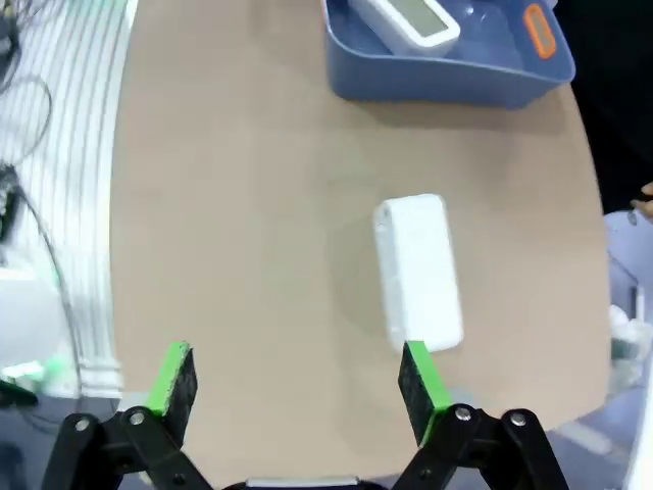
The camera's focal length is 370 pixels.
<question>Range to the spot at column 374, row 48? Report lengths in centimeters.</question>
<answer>It's about 38.2 cm away.</answer>
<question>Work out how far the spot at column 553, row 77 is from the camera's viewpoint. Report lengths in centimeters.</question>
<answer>It's roughly 33.8 cm from the lens.</answer>
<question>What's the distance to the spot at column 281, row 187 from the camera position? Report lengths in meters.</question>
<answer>0.361 m, roughly.</answer>
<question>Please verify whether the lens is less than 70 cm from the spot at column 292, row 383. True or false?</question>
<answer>true</answer>
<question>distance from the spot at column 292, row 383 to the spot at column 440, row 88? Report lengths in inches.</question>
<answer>That's roughly 13.0 in.</answer>
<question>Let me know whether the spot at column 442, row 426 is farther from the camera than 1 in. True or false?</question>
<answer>true</answer>
